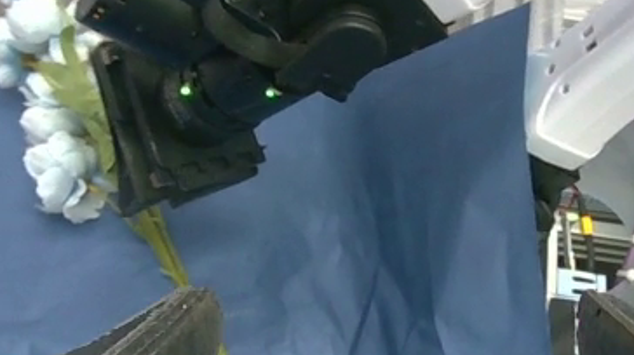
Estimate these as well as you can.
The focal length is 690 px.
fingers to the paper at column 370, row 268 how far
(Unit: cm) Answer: Approx. 35.1 centimetres
